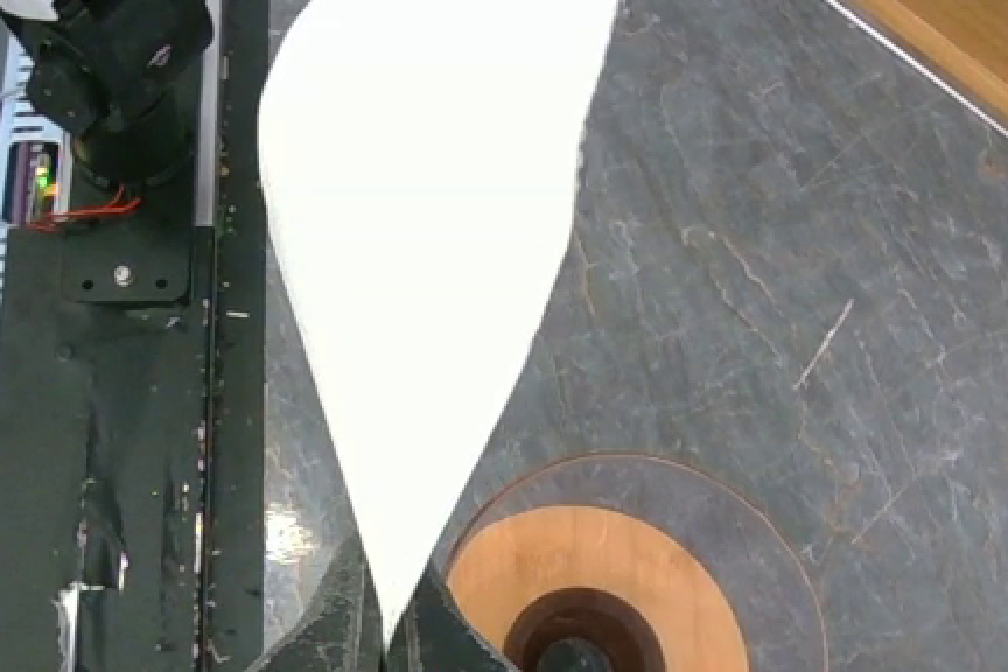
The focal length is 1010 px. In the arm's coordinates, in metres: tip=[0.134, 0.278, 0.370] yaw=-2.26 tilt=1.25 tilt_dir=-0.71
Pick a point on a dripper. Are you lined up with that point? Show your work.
Dripper: pixel (694, 652)
Where the gripper would land if it went straight down: (383, 559)
Offset right in the picture ~ 0.118 m
Offset up in the picture ~ 0.021 m (as if seen from straight overhead; perspective puts the point's pixel below the landing spot)
Picture right, in the arm's axes = (cos(yaw), sin(yaw)) = (cos(-2.26), sin(-2.26)) = (-0.636, -0.772)
Picture up, in the arm's axes = (-sin(yaw), cos(yaw)) = (0.772, -0.636)
Move = offset right * picture right + offset up * picture up = 0.118 * (-0.636, -0.772) + 0.021 * (0.772, -0.636) = (-0.059, -0.104) m
Goal = tip + move = (0.134, 0.278) + (-0.059, -0.104) = (0.075, 0.174) m
Length of the move = sqrt((-0.059)**2 + (-0.104)**2) = 0.120 m
Lined up (within 0.02 m)? 0.120 >= 0.02, so no
